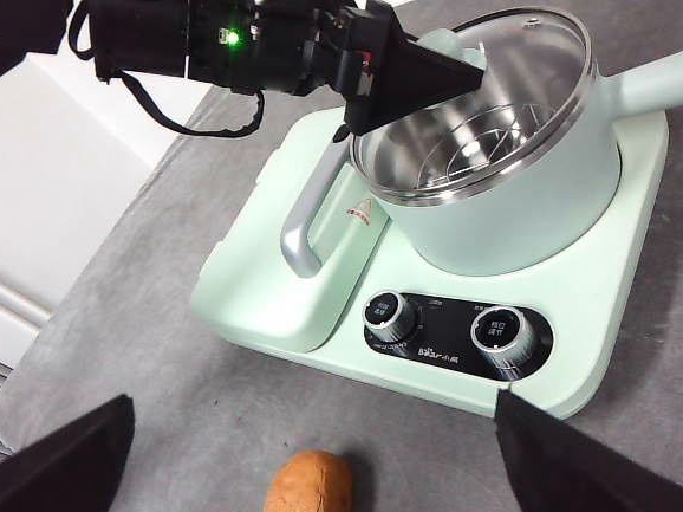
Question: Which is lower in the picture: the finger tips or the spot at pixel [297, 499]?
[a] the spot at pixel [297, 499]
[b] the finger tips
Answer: [a]

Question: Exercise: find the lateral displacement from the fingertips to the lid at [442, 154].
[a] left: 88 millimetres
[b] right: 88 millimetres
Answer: [b]

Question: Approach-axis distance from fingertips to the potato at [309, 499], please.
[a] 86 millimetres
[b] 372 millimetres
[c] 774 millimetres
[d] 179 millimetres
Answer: [d]

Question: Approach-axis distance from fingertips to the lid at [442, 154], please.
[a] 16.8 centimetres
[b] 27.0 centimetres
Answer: [b]

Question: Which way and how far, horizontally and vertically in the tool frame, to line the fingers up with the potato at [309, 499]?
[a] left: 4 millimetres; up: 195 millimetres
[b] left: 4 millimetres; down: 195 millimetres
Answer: [b]

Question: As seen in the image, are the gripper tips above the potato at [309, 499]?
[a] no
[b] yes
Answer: [b]

